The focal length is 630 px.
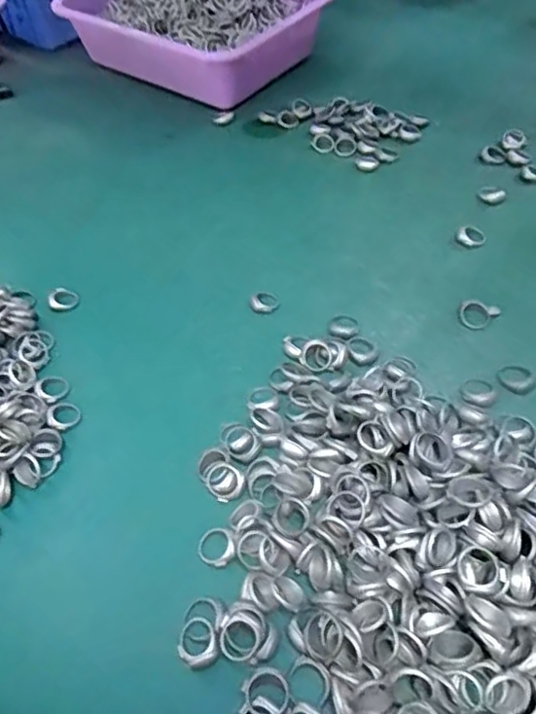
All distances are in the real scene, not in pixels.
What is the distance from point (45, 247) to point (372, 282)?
1.000 ft

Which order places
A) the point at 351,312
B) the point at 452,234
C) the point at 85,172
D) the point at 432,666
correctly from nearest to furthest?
1. the point at 432,666
2. the point at 351,312
3. the point at 452,234
4. the point at 85,172

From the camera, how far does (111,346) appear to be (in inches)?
19.28

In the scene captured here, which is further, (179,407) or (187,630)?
(179,407)

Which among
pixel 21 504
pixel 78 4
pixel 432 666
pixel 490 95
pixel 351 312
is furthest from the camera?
pixel 78 4

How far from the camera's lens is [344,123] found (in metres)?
0.667

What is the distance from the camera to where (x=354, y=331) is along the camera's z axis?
48.0cm

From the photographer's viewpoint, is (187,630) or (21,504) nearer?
(187,630)

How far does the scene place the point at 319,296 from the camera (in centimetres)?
50.6

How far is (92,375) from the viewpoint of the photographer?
1.552 feet

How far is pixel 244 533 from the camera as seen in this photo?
0.367m

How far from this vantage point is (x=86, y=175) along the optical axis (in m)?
0.622

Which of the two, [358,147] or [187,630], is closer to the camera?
[187,630]

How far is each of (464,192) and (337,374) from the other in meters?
0.249

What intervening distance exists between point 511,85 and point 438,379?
17.31 inches

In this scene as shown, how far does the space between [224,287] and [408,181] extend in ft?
0.722

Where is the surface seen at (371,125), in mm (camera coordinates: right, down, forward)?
(109, -245, 660)

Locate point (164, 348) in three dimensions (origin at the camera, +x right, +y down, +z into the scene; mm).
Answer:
(-80, -6, 485)

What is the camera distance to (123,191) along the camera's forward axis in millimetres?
604

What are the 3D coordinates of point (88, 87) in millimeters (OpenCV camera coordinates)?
(-217, -326, 739)

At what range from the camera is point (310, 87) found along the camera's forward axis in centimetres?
72.6

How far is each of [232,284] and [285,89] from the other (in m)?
0.335

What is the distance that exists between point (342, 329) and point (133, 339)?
6.44 inches
